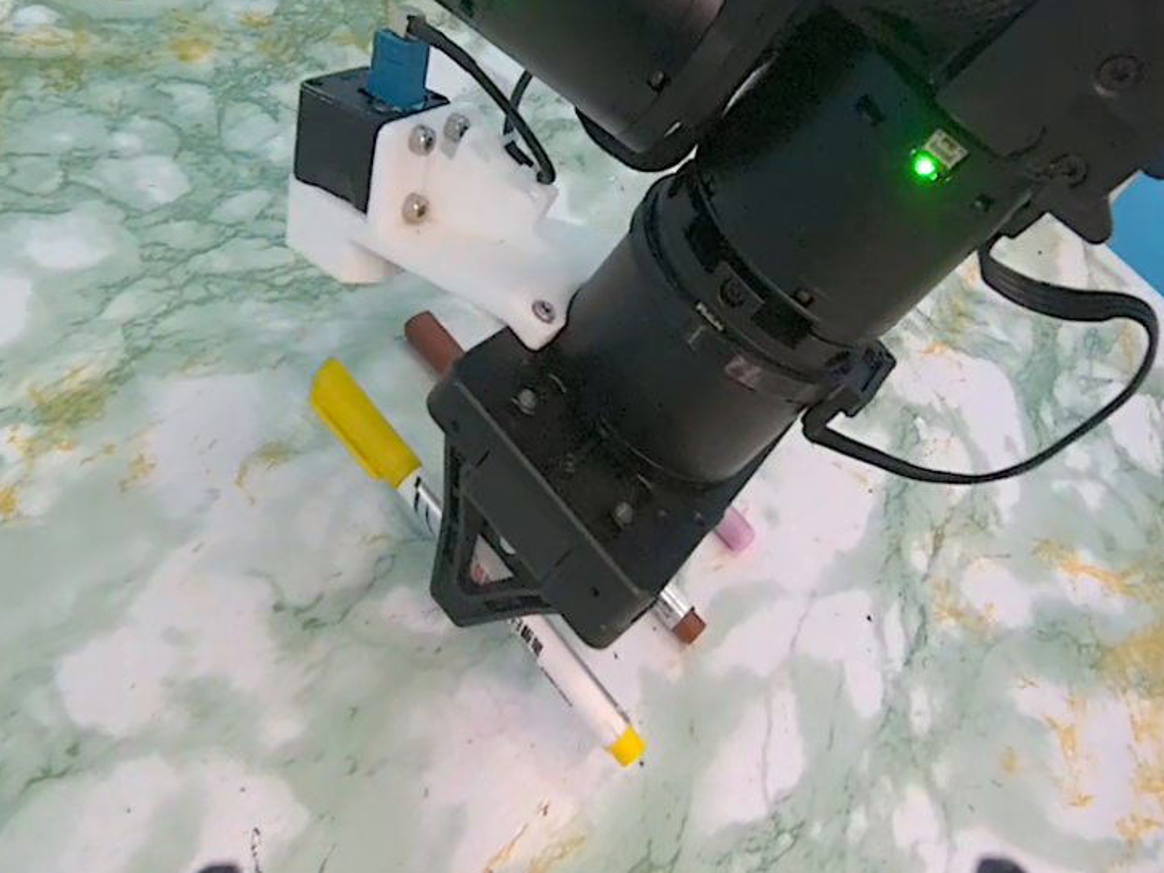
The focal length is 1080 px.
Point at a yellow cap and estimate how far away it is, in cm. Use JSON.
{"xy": [336, 396], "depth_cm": 32.6}
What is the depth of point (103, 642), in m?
0.285
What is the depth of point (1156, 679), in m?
0.434
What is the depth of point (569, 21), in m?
0.194
